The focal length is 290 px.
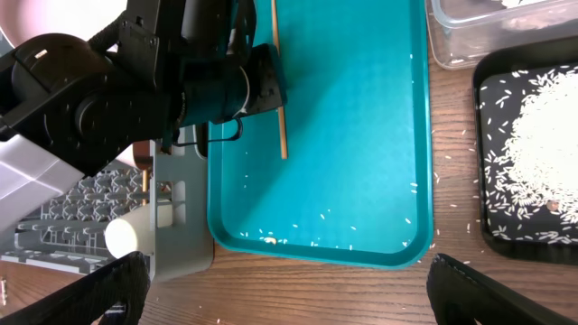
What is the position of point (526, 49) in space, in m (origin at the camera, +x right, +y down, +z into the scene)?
(0.215, -0.100, 0.260)

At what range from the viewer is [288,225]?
390 millimetres

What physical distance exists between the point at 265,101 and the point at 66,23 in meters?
0.38

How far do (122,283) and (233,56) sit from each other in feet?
0.76

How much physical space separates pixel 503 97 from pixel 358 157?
15.7 cm

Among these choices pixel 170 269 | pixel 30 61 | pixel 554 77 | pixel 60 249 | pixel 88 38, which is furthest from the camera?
pixel 60 249

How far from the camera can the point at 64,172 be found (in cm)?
17.4

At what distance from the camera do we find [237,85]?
0.27 metres

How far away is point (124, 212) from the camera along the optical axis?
51.0cm

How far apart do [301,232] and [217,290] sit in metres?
0.17

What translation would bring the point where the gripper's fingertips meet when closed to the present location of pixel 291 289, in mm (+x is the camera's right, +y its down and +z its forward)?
(7, 135, 293)

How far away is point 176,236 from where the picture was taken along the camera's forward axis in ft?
1.28

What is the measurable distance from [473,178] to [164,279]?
38.7 cm

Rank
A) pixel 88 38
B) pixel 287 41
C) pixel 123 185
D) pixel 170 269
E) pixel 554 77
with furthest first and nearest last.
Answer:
pixel 123 185 > pixel 88 38 > pixel 287 41 > pixel 170 269 > pixel 554 77

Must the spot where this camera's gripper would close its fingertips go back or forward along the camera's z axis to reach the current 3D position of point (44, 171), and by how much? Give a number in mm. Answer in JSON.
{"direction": "forward", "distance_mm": 70}

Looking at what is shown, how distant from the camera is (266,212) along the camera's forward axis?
407 millimetres

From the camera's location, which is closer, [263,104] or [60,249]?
[263,104]

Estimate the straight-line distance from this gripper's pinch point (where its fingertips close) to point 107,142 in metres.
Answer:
0.15

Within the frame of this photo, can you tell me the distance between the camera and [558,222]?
0.868 ft

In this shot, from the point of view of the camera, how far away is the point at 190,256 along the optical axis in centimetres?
40.6

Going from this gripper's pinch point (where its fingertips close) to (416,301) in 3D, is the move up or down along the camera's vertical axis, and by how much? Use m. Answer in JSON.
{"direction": "down", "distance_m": 0.118}

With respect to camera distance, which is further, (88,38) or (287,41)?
(88,38)

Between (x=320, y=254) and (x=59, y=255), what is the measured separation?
1.592 ft

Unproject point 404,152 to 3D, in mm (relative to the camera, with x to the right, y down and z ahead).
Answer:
(133, -10, 330)

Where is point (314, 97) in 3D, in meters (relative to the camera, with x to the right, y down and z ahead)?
(0.037, -0.083, 0.384)

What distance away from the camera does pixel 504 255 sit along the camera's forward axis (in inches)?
10.91

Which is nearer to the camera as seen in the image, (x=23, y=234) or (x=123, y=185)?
(x=123, y=185)
